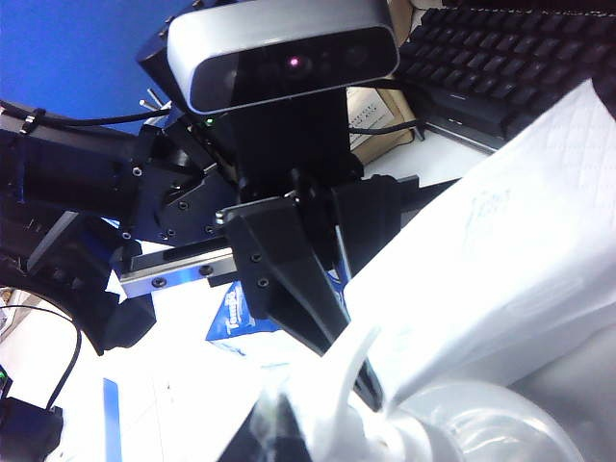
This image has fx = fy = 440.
nearer item, the point at (194, 330) vs the point at (131, 72):
point at (194, 330)
distance camera to the point at (474, 298) (metres):
0.124
the point at (445, 347) vs the point at (52, 411) farther:
point at (52, 411)
depth of the point at (4, 16) (metres):
0.488
